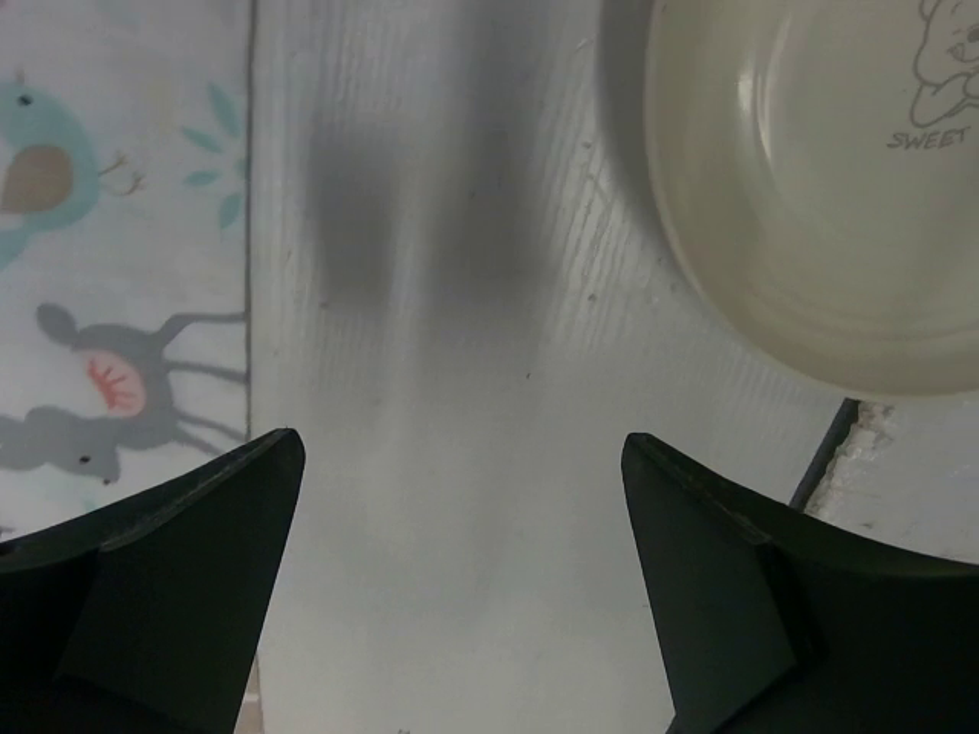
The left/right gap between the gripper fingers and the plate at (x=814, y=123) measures 10.4 centimeters to the right.
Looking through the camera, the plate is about 17.7 centimeters away.
